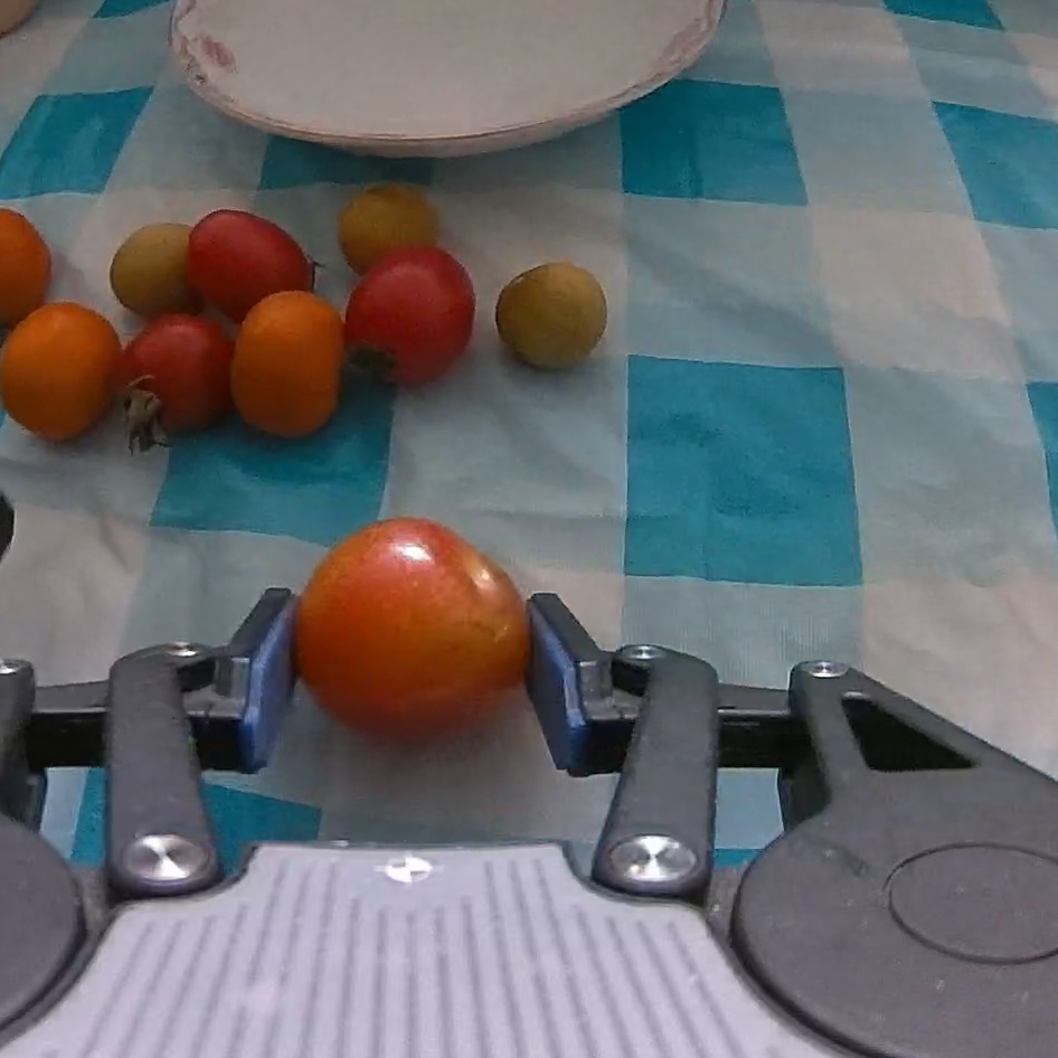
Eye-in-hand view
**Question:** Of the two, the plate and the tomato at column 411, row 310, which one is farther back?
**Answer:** the plate

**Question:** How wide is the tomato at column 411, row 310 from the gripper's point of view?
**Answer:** 29 millimetres

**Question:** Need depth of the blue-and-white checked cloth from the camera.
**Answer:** 178 millimetres

